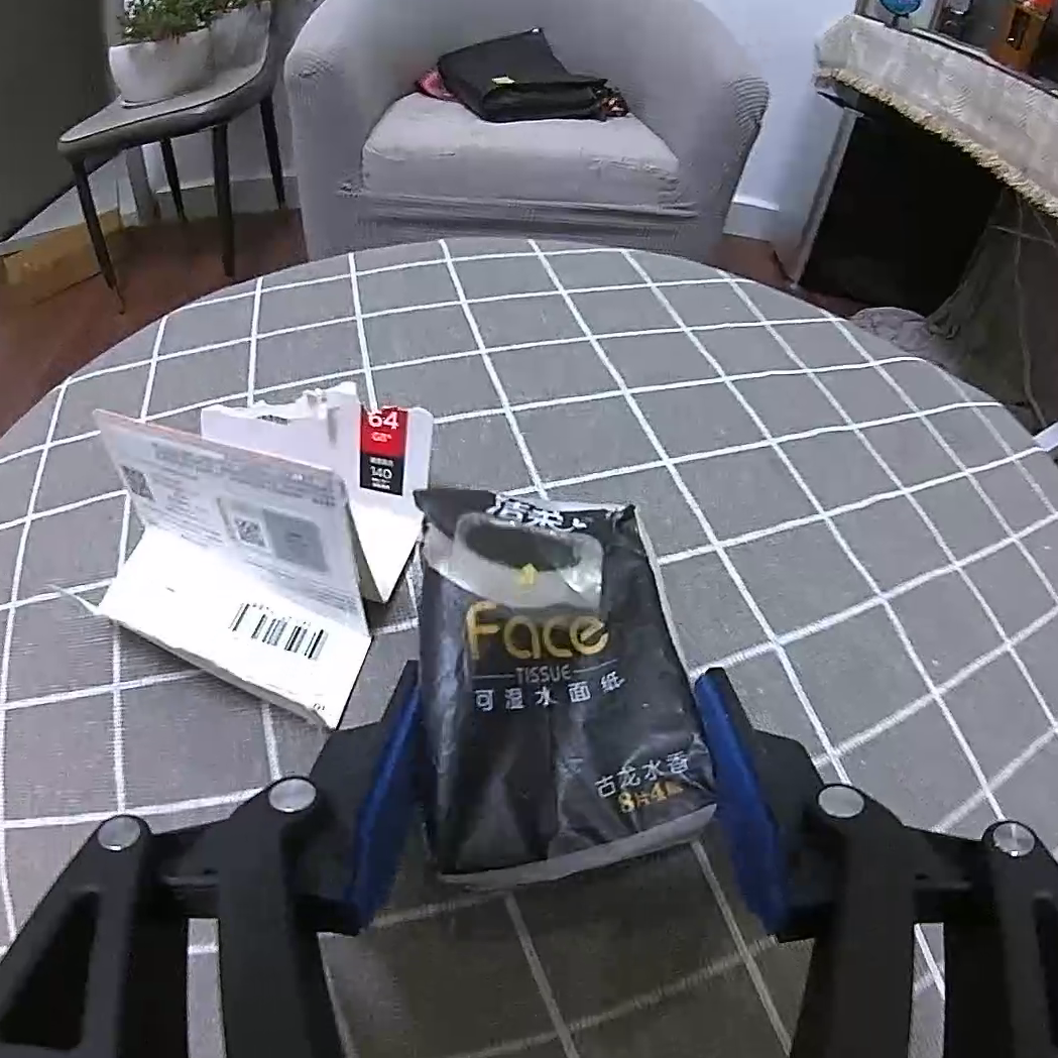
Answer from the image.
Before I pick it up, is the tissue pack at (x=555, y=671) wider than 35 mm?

Yes

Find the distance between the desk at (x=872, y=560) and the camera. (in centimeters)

Close to 17.2 cm.

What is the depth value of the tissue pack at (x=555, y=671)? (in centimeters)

It's 11.0 cm away.

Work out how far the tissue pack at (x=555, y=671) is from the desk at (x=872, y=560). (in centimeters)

About 11.5 cm, straight-line.

